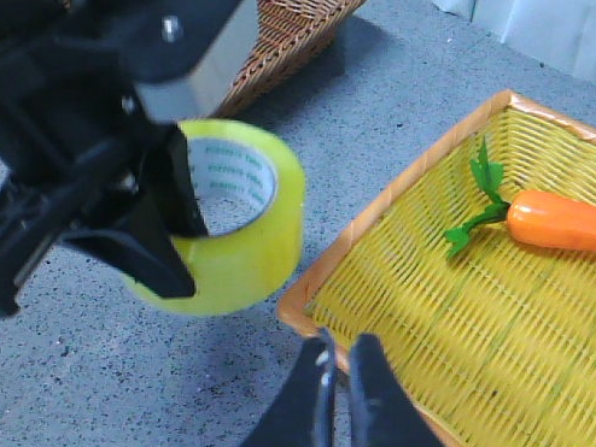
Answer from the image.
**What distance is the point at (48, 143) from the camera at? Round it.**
9 in.

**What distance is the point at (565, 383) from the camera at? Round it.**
15 in.

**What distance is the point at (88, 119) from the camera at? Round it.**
9 in.

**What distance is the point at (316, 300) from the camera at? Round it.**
14 in.

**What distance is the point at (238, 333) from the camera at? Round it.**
16 in.

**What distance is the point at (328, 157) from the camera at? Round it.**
21 in.

